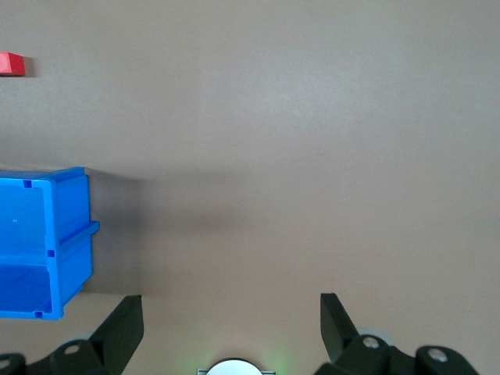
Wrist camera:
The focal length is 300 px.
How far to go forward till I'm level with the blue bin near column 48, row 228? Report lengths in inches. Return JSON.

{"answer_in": 12.5}

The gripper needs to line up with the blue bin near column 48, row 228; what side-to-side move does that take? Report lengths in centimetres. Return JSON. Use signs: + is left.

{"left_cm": 31.3}

